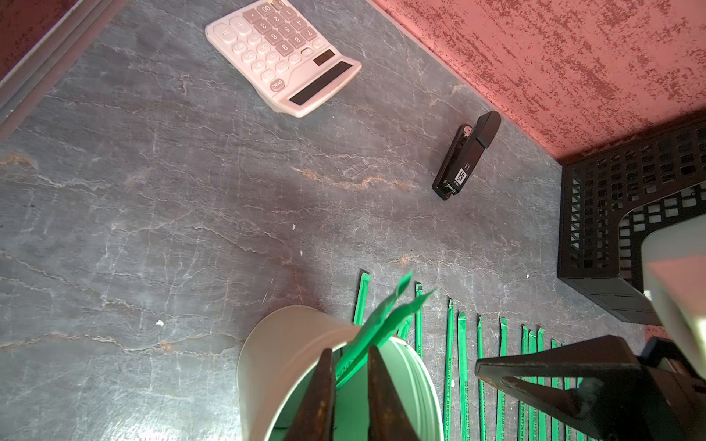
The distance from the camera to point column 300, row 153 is thirty centimetres.
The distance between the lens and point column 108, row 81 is twenty-three centimetres.
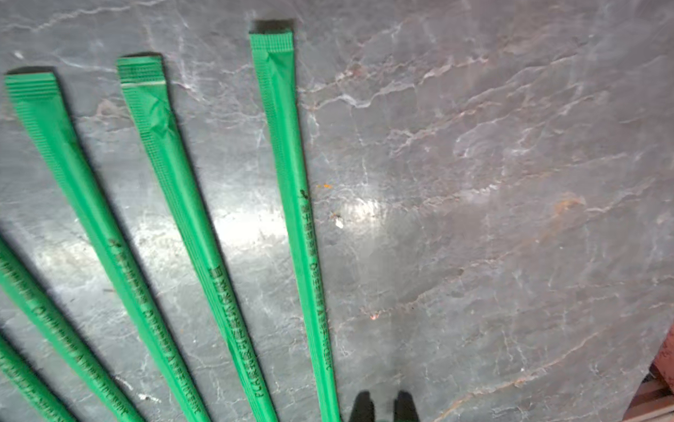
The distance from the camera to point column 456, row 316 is twenty-two centimetres.
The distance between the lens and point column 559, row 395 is twenty-nine centimetres.
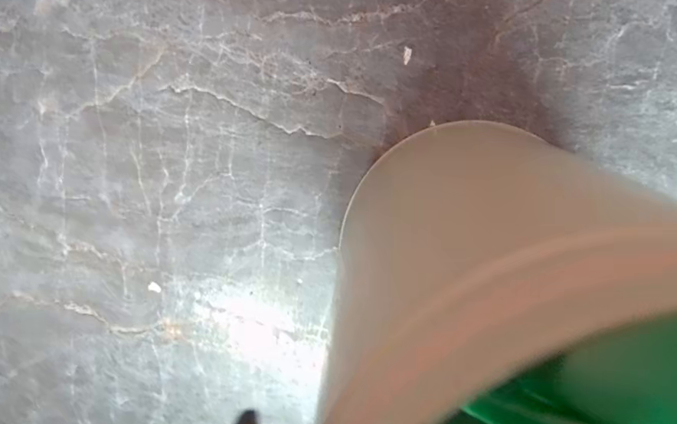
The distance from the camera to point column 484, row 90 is twenty centimetres.
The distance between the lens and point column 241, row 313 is twenty-three centimetres.
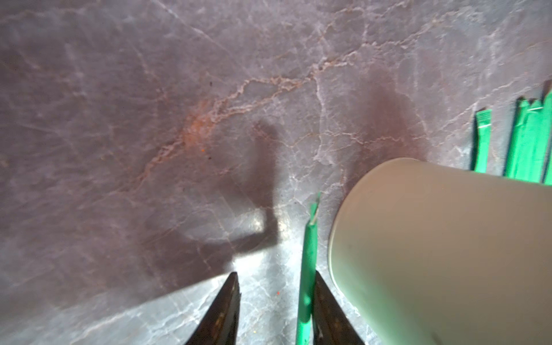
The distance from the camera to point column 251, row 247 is eleven centimetres.
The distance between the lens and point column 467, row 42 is thirteen centimetres.
